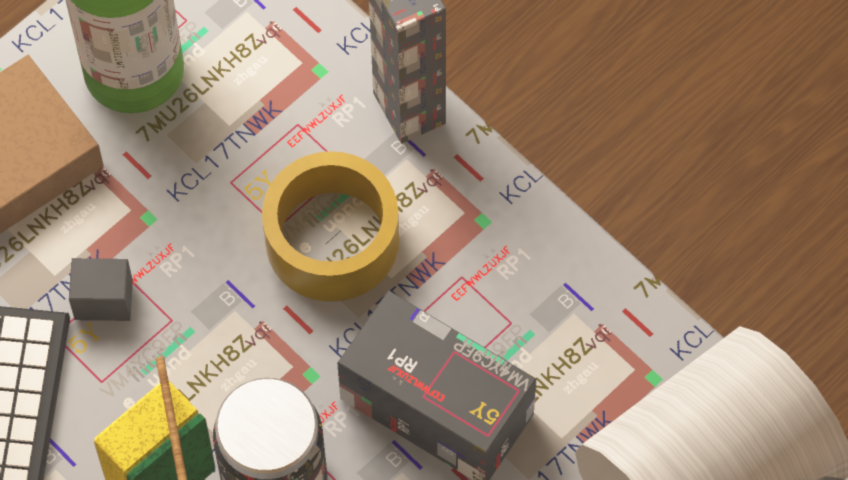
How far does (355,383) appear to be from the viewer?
6.927 feet

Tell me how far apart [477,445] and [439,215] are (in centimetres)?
21.9

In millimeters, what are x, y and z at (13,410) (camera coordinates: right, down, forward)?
(-291, 121, 2145)

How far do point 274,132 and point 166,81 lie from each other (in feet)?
0.290

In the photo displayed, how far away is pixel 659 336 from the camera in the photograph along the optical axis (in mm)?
2181

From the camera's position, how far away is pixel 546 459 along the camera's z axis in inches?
84.36

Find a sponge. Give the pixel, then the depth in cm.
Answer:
(150, 441), 175.4 cm

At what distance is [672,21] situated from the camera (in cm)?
334.7

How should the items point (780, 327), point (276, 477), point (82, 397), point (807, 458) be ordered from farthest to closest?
point (780, 327) → point (82, 397) → point (276, 477) → point (807, 458)

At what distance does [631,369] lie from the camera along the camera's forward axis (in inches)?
85.44

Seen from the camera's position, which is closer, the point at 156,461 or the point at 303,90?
the point at 156,461

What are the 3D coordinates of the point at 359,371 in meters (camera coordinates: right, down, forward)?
(-0.045, 0.091, 2.094)

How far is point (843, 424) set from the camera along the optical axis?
10.342 ft

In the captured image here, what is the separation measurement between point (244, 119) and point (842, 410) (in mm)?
1103

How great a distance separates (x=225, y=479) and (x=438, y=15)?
1.152ft

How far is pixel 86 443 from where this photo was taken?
7.052 ft

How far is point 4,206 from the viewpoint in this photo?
2.185 meters

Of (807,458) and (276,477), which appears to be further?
(276,477)
